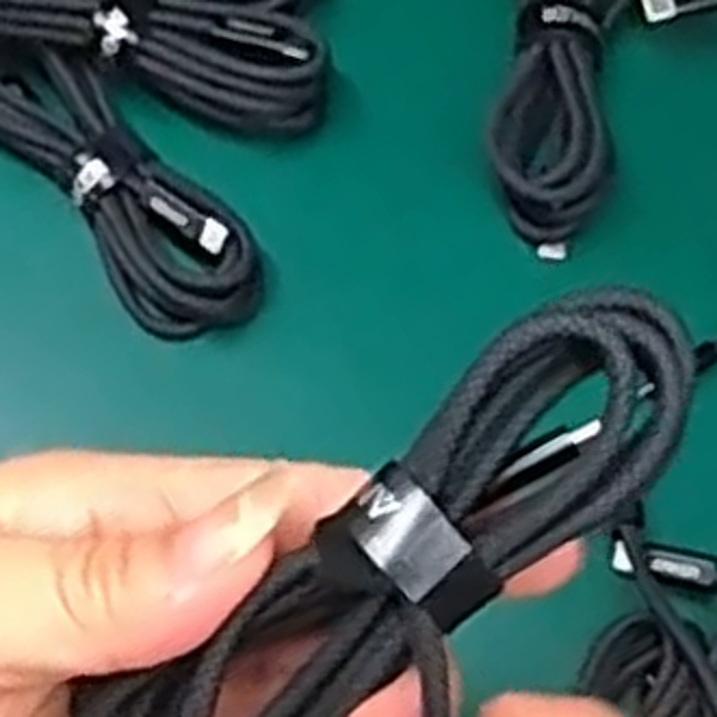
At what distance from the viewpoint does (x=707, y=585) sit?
13.97 inches

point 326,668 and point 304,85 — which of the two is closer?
point 326,668

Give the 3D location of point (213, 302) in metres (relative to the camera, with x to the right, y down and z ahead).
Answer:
(-0.037, -0.014, 0.391)

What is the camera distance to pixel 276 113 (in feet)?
1.357

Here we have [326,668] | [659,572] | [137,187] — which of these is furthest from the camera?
[137,187]

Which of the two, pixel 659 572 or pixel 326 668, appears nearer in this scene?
pixel 326 668

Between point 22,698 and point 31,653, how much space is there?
0.046 ft

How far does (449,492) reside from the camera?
0.219 metres

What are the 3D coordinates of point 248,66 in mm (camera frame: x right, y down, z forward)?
(-29, -77, 414)

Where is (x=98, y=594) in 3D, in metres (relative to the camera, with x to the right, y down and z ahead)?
(-0.037, 0.034, 0.214)

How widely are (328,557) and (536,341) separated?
0.145 ft

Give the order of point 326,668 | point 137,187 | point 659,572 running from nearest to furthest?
point 326,668 → point 659,572 → point 137,187

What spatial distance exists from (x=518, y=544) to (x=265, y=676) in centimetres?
4.6

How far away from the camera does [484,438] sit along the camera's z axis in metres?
0.220

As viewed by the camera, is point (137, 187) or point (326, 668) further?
point (137, 187)

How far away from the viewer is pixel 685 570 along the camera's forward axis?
1.171 ft

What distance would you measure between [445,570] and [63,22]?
24.3 centimetres

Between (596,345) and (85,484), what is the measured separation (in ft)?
0.272

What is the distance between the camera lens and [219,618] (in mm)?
216

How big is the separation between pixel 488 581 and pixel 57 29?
0.242 meters

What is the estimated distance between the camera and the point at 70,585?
21.6cm

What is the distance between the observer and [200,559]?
216mm

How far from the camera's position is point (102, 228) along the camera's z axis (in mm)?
401
